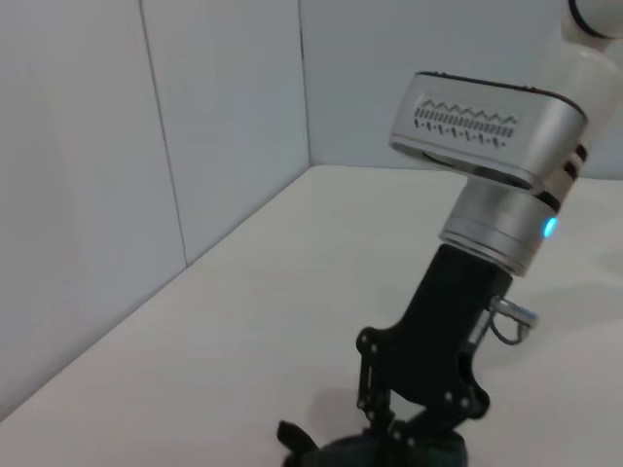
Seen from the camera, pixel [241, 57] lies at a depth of 30.0 inches.
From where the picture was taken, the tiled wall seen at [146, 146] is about 23.9 inches away.
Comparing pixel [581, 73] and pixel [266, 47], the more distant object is pixel [266, 47].
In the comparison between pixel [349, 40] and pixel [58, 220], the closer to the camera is pixel [58, 220].
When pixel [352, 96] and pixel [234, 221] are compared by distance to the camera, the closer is pixel [234, 221].
